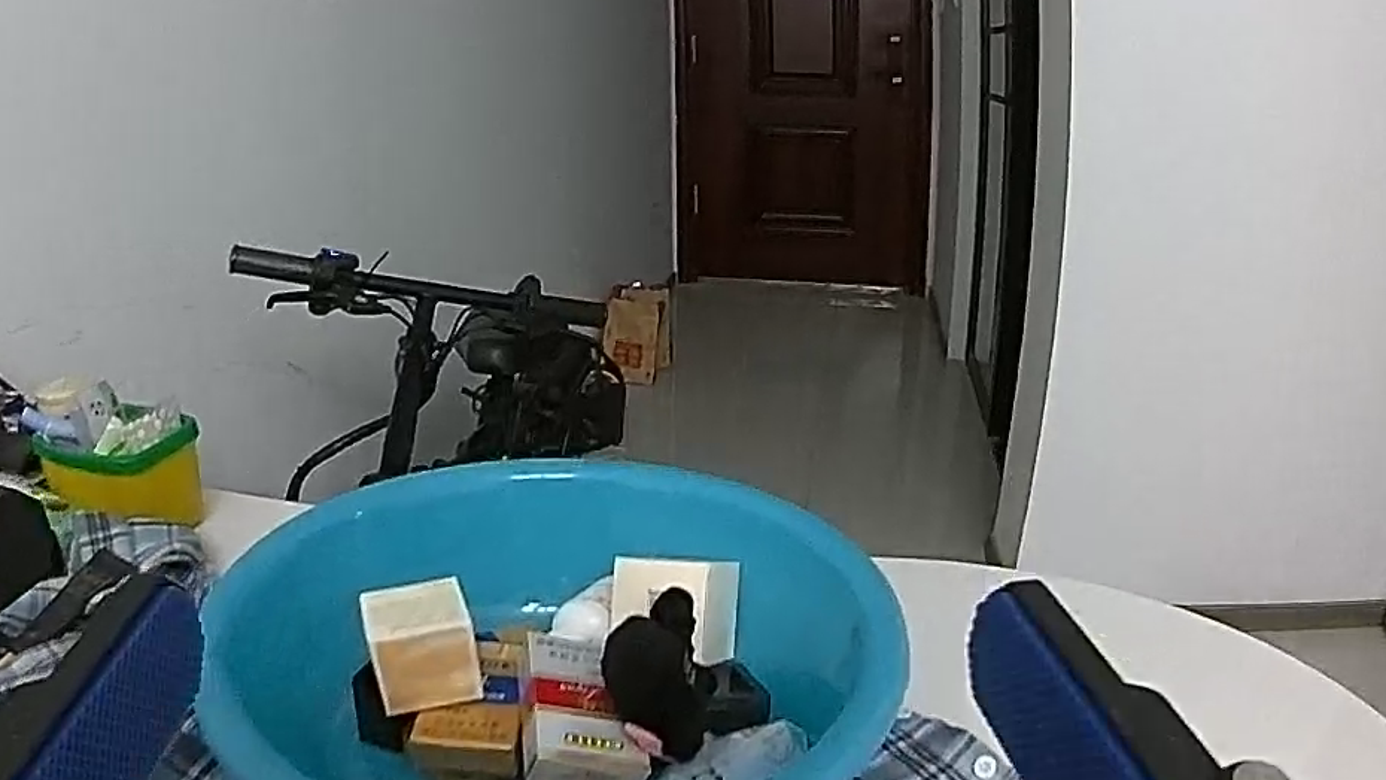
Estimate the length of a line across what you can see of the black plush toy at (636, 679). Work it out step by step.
Physical size ≈ 4.1 cm
Edges: (605, 683), (694, 672)
Size in pixels = √((694 - 605)² + (683 - 672)²) = 90 px
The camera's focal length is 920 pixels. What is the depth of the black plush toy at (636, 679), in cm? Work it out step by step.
Distance from the camera = focal length · physical size / size in pixels = 920 · 4.1 / 90 = 41.9 cm
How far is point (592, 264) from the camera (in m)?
3.176
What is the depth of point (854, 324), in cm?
378.8
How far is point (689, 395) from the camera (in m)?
3.060
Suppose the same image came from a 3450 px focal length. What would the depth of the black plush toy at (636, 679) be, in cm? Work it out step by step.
Distance from the camera = focal length · physical size / size in pixels = 3450 · 4.1 / 90 = 157.2 cm
